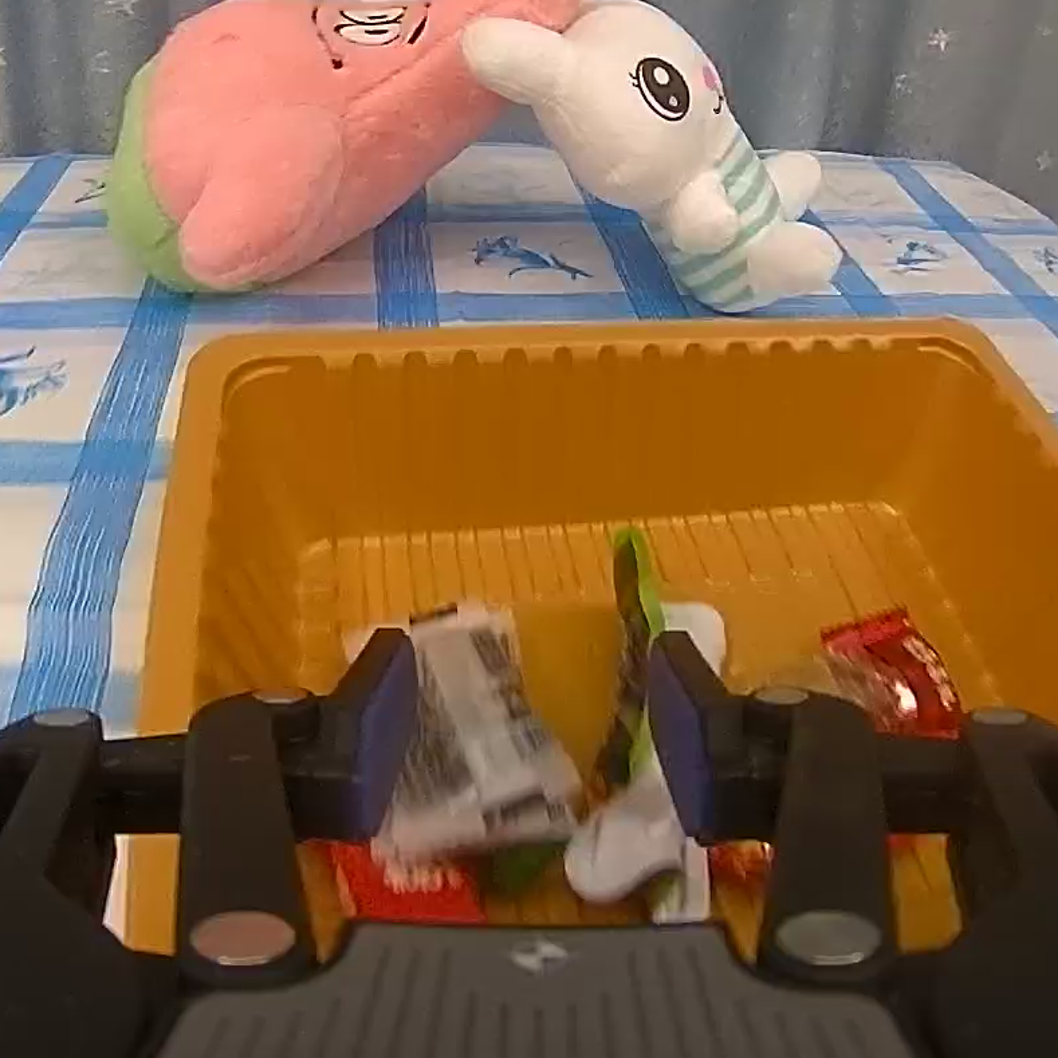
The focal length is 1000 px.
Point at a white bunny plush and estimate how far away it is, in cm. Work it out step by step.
Location: (685, 150)
Edge pixels: (545, 24), (820, 293)
Size in the image = √((820 − 545)² + (293 − 24)²) = 385 px
Actual size ≈ 16.5 cm
Depth = focal length × actual size / size in the image = 1000 × 16.5 / 385 = 42.9 cm
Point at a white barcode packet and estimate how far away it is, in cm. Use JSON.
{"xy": [478, 742], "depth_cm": 21.9}
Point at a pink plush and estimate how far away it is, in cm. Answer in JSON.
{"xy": [310, 150], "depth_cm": 38.4}
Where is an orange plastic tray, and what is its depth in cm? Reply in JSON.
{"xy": [1034, 432], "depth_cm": 29.1}
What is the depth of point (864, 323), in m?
0.33
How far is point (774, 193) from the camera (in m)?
0.45
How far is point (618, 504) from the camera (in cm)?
33.2
